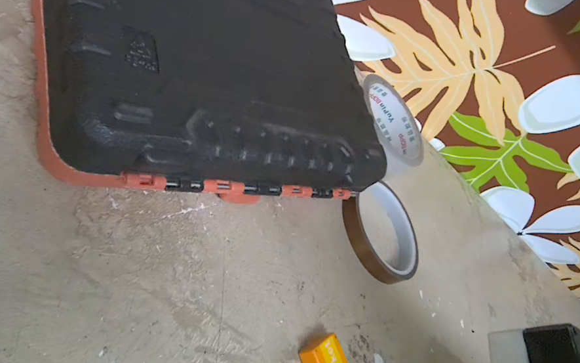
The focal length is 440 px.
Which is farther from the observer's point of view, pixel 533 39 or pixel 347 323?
pixel 533 39

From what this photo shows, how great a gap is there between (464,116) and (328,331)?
412 millimetres

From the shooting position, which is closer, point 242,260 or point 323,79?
point 242,260

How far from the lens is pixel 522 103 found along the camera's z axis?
0.62 metres

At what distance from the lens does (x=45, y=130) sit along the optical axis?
20.0cm

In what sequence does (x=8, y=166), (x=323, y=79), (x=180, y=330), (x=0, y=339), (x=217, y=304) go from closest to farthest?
(x=0, y=339)
(x=8, y=166)
(x=180, y=330)
(x=217, y=304)
(x=323, y=79)

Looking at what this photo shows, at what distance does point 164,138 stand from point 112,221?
0.198ft

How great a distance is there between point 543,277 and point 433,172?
296 millimetres

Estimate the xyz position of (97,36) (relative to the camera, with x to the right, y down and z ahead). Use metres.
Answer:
(-0.095, -0.066, 0.202)

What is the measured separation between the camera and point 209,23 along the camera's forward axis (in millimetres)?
270

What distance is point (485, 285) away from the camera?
1.902 feet

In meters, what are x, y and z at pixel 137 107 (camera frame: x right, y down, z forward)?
(-0.075, -0.033, 0.204)

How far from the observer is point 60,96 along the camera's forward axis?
0.631ft

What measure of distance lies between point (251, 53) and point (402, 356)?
26.5 centimetres

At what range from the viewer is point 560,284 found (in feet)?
2.67

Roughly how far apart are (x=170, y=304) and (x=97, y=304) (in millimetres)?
43

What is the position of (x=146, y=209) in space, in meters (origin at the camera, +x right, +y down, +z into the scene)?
(-0.087, 0.016, 0.256)

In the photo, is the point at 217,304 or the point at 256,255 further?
the point at 256,255

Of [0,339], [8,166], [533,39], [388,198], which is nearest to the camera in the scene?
[0,339]

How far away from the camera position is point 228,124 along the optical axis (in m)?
0.25

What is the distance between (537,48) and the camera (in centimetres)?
55.9

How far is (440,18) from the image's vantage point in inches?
21.45

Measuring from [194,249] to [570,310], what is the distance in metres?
0.74
